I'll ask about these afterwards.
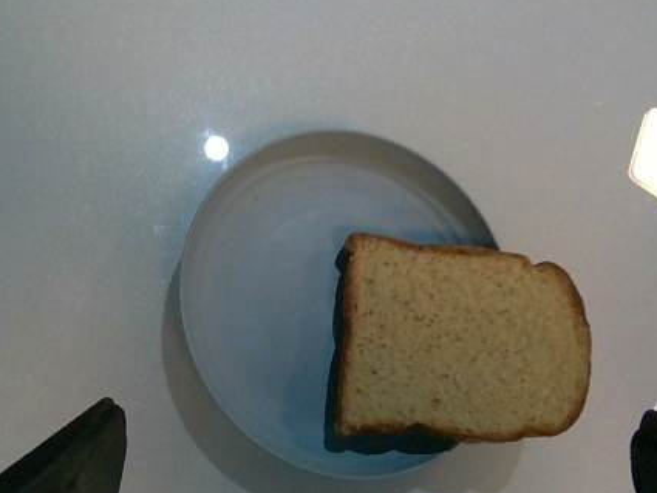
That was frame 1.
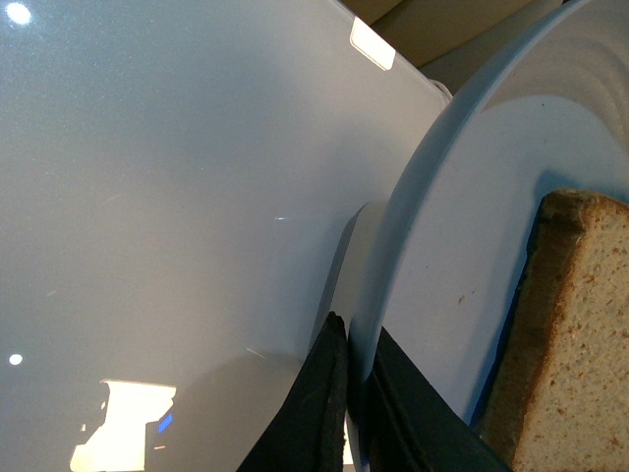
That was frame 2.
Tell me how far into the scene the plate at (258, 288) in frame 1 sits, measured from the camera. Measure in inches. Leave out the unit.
13.5
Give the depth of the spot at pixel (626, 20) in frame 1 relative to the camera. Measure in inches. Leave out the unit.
21.0
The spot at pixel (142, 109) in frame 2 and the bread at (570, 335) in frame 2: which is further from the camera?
spot at pixel (142, 109) in frame 2
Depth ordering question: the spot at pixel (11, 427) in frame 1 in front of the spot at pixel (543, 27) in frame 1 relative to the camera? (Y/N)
Y
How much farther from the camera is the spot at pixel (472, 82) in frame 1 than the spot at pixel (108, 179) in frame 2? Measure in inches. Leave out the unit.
4.3
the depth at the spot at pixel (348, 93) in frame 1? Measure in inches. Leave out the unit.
16.4
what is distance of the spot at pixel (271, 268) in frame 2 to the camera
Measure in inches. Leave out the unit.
17.2
